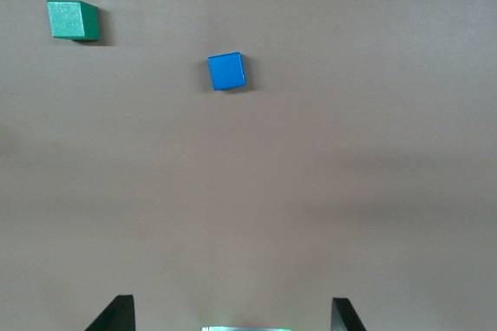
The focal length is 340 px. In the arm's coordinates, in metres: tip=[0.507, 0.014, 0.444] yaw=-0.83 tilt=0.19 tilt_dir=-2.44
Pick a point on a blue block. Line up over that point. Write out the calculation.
Blue block: pixel (226, 67)
Spot straight below the gripper: (251, 141)
Gap right in the image: about -0.035 m
Gap up in the image: about 0.123 m
Image right, in the arm's axes = (cos(yaw), sin(yaw)) = (cos(-0.83), sin(-0.83)) = (0.675, -0.738)
Image up, in the arm's axes = (-sin(yaw), cos(yaw)) = (0.738, 0.675)
Move = gap right * image right + gap up * image up = -0.035 * (0.675, -0.738) + 0.123 * (0.738, 0.675) = (0.067, 0.109) m
Goal = tip + move = (0.507, 0.014) + (0.067, 0.109) = (0.574, 0.123) m
Distance to move = sqrt(0.067^2 + 0.109^2) = 0.128 m
Lined up before moving (within 0.02 m)? 0.128 >= 0.02, so no
